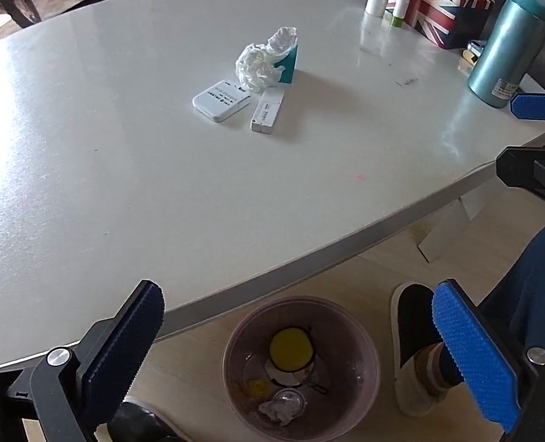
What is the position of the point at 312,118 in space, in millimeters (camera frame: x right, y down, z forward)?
(37, -95, 299)

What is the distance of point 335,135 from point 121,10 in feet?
1.33

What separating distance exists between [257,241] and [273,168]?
0.218 feet

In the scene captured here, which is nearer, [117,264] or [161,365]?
[117,264]

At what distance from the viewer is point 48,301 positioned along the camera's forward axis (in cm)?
19.2

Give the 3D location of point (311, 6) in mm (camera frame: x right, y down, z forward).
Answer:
(56, -330, 441)

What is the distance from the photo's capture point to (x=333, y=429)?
38.7cm

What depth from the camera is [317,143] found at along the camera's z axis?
282 mm

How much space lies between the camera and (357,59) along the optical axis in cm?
36.5

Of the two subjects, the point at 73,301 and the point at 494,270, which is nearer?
the point at 73,301

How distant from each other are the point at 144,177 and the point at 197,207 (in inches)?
2.11

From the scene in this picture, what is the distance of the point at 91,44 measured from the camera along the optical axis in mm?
356

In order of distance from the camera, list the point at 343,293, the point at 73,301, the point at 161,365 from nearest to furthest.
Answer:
the point at 73,301 → the point at 161,365 → the point at 343,293

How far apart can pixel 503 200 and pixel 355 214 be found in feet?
2.88

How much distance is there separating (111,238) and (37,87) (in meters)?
0.25

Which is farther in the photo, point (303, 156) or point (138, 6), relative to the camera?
point (138, 6)

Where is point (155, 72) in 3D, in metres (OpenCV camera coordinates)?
(-0.130, -0.157, 0.323)

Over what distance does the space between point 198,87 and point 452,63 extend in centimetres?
35.5

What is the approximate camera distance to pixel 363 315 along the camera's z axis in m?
0.66

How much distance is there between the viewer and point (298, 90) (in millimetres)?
320

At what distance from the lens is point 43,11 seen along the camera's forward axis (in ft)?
4.26

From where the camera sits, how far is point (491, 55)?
306 millimetres

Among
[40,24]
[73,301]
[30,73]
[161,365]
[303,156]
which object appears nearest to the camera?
[73,301]
